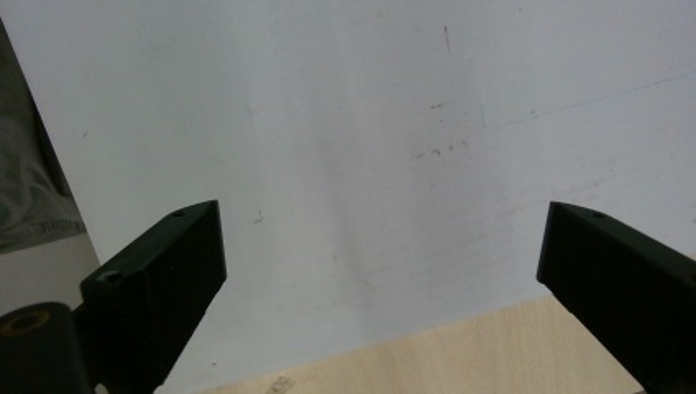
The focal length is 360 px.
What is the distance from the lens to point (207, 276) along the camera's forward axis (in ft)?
0.295

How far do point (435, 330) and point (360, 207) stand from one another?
110 millimetres

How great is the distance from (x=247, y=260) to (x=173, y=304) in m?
0.154

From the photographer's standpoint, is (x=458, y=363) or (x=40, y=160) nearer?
(x=40, y=160)

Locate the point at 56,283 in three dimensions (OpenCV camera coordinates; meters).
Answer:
(-0.185, 0.055, 0.226)

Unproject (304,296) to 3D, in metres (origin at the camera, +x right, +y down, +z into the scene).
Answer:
(-0.027, 0.064, 0.232)

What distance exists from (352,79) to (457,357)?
0.209 m

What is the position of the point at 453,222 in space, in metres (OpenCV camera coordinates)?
(0.070, 0.016, 0.233)

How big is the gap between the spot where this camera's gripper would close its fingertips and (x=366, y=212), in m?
0.115

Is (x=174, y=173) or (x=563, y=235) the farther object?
(x=174, y=173)

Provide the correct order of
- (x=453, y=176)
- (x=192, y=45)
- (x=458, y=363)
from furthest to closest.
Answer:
(x=458, y=363), (x=453, y=176), (x=192, y=45)

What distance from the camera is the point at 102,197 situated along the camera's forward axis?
0.688 feet

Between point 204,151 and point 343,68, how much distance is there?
0.097 m

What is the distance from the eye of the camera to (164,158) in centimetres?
21.0

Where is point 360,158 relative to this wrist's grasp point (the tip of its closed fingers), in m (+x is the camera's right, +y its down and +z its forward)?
(0.000, -0.033, 0.108)

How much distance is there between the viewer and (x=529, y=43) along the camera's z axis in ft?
0.715

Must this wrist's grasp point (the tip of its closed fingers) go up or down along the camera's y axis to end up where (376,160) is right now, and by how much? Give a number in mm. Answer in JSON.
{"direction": "up", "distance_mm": 32}

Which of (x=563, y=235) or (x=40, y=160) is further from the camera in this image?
(x=40, y=160)

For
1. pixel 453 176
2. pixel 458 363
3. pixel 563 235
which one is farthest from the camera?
pixel 458 363

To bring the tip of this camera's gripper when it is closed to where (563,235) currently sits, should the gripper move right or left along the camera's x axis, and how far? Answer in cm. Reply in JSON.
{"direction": "right", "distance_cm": 4.8}

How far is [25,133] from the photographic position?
0.671 ft

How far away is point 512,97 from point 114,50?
0.236 meters

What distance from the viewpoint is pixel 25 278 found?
224 millimetres

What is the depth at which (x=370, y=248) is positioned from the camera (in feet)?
0.758

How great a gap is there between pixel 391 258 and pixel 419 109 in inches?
3.80

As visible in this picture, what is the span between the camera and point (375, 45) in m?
0.210

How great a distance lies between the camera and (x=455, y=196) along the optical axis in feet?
0.756
